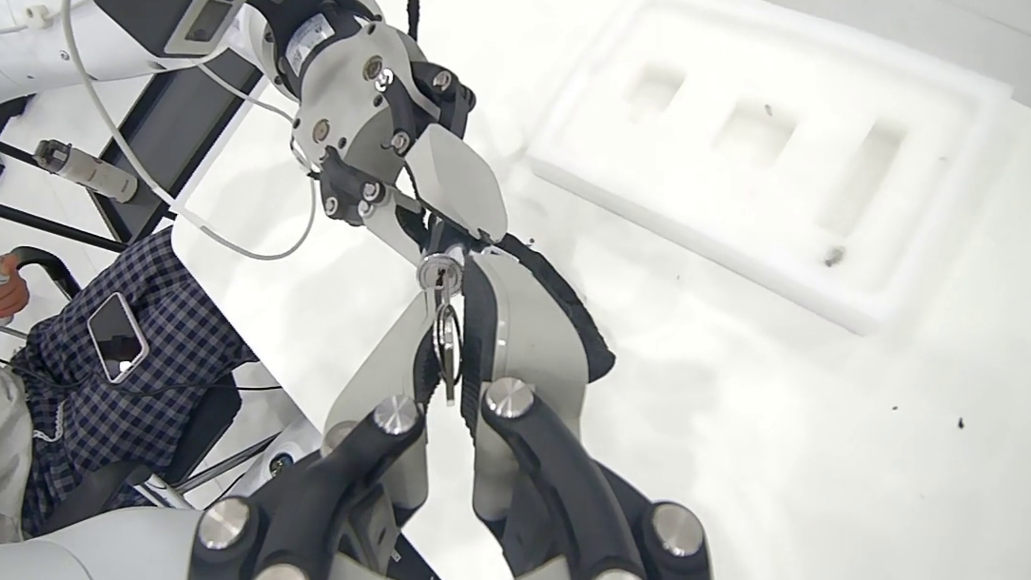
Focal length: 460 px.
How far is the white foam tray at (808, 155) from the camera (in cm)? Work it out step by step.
True size ≈ 31.4 cm
Edges: (593, 42), (950, 218)
Apparent size = sqrt((950 - 593)^2 + (218 - 42)^2) = 398 px
Distance from the camera = focal length * true size / apparent size = 460 * 31.4 / 398 = 36.3 cm
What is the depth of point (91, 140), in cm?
184.5
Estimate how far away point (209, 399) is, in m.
0.707
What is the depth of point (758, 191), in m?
0.347
